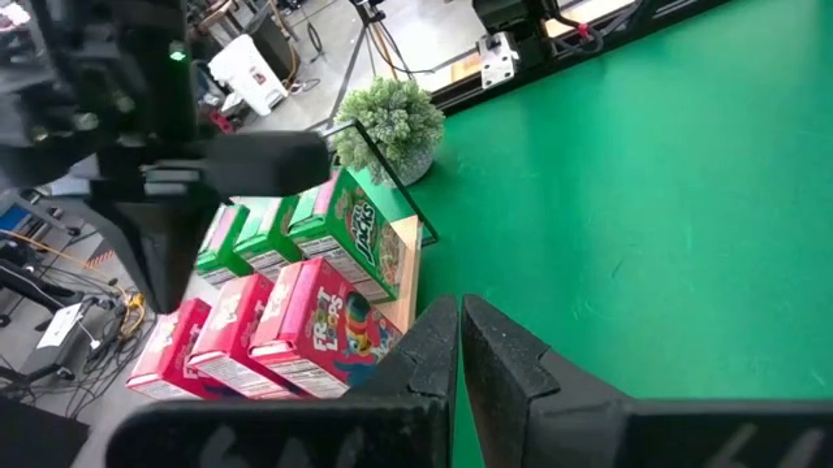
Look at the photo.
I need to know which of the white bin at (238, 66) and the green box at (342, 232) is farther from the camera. It would be the white bin.
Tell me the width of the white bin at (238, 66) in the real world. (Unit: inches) Close to 14.0 inches.
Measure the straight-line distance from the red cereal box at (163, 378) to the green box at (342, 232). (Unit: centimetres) Straight line: 17.2 centimetres.
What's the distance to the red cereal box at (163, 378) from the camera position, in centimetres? It's roughly 30.8 centimetres from the lens.
